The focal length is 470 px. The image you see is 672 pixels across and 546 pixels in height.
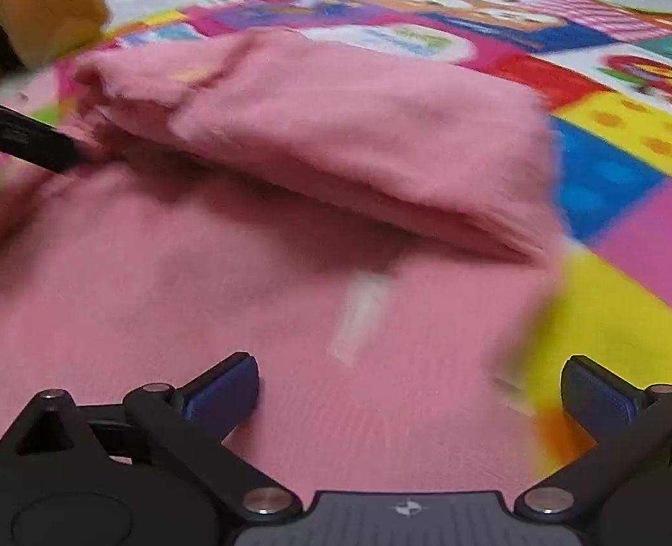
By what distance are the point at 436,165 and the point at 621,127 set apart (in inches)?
7.82

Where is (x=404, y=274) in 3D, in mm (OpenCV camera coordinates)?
(24, 1, 165)

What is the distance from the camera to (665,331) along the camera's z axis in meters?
0.151

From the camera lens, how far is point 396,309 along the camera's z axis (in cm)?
15.7

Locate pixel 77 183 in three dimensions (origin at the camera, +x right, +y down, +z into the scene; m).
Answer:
(-0.143, -0.046, 0.231)

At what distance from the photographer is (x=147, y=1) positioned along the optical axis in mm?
798

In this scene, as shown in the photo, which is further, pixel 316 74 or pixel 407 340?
pixel 316 74

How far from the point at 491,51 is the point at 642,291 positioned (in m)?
0.308

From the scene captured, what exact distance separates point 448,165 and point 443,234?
2.4 cm

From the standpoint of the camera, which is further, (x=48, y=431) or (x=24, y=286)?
(x=24, y=286)

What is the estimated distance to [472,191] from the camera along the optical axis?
156 millimetres

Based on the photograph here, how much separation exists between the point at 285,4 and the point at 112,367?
1.916ft

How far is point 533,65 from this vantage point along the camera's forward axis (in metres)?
0.360

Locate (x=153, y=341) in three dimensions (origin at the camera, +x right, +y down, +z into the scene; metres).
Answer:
(-0.067, 0.025, 0.165)

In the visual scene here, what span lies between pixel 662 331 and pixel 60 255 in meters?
0.261

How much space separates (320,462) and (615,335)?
11.5 centimetres

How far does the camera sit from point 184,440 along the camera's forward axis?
7.4 centimetres

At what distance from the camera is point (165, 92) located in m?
0.185

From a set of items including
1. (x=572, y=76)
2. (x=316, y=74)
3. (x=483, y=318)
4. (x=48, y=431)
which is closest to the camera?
(x=48, y=431)

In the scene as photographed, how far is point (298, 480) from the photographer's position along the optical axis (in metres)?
0.118

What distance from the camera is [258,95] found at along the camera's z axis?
0.586 ft

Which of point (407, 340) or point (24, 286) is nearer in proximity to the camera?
point (407, 340)

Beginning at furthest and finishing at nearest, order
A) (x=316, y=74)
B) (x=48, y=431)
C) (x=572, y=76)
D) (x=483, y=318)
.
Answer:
1. (x=572, y=76)
2. (x=316, y=74)
3. (x=483, y=318)
4. (x=48, y=431)
